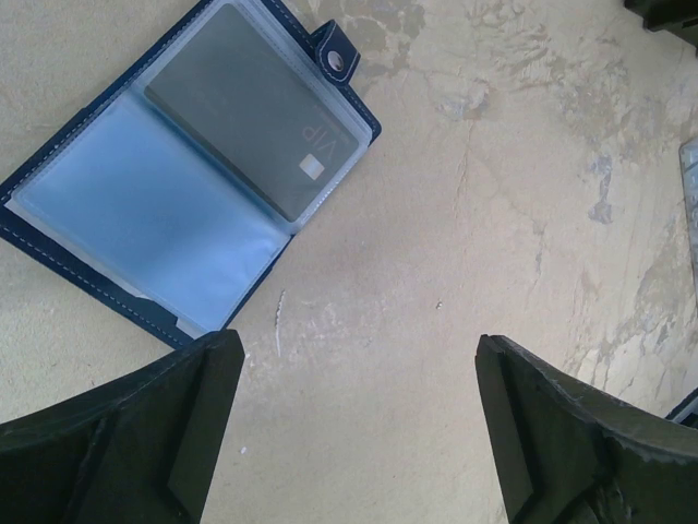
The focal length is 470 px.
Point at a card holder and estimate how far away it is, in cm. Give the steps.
Pixel: (158, 204)
Edges: (79, 285), (347, 38)
Apparent span = sqrt((347 - 79)**2 + (285 - 38)**2) = 364 px
Real span ~ 16.4 cm
Depth = focal length * real span / apparent span = 470 * 16.4 / 364 = 21.2 cm
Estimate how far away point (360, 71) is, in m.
0.255
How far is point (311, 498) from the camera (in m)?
0.274
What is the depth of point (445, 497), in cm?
33.4
